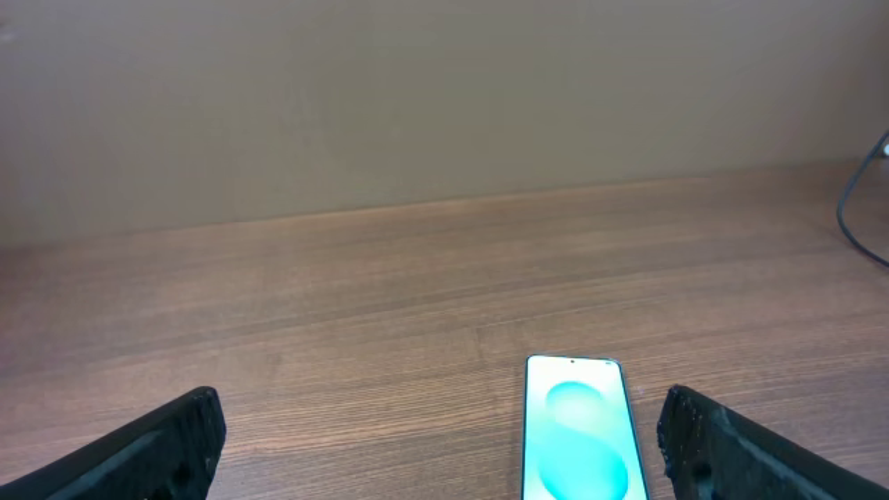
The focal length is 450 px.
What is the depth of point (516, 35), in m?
0.551
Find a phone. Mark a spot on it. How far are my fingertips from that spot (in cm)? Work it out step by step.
Where the fingertips would meet: at (441, 410), depth ≈ 9.5 cm
Phone: at (581, 465), depth ≈ 26.3 cm
Ahead = object depth - fingertip depth = 26.3 - 9.5 = 16.8 cm
Right of the fingertips ≈ 8.1 cm
Down from the fingertips ≈ 9.3 cm
Straight-line distance = sqrt(ahead^2 + right^2 + down^2) = sqrt(16.8^2 + 8.1^2 + 9.3^2) = 20.8 cm
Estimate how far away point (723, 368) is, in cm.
33.6
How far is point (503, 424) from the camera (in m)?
0.303
